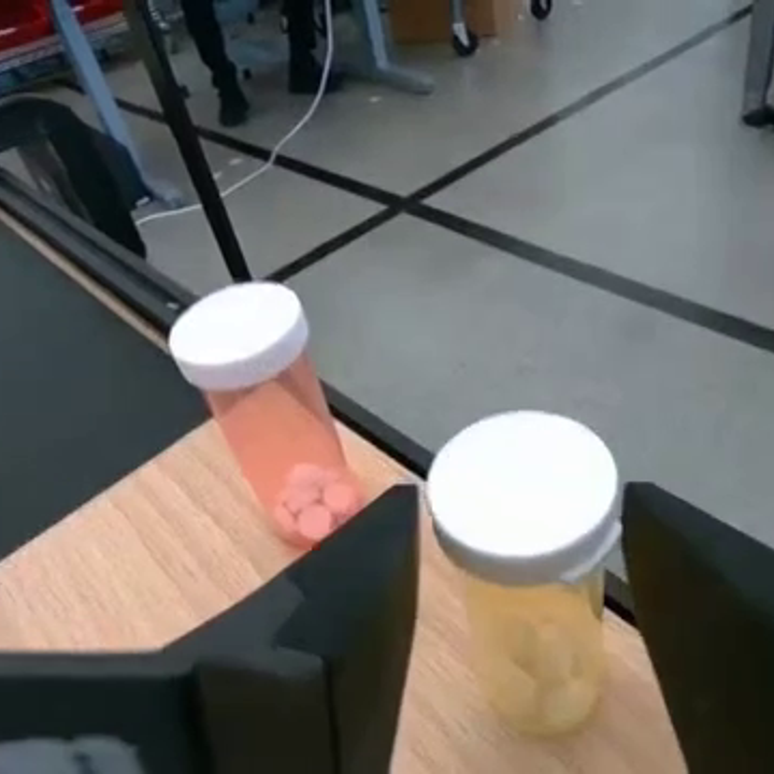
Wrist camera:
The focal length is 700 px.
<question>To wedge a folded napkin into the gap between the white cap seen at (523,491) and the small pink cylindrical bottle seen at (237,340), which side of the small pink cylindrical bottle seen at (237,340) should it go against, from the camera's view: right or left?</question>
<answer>Right.</answer>
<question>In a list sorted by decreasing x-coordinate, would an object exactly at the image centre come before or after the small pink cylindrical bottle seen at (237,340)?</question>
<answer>Before.</answer>
